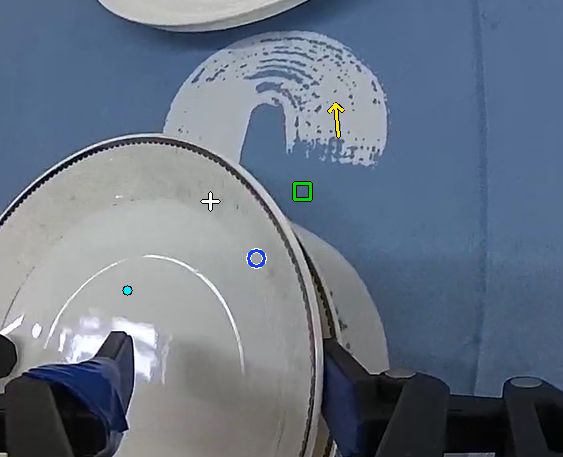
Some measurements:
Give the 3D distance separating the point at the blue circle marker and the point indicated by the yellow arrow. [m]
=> 0.10 m
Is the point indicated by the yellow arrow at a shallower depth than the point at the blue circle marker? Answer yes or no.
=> No
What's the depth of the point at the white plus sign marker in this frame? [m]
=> 0.18 m
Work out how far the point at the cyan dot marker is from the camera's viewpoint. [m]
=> 0.19 m
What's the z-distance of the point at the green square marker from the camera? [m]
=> 0.23 m
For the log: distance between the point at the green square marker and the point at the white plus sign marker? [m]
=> 0.06 m
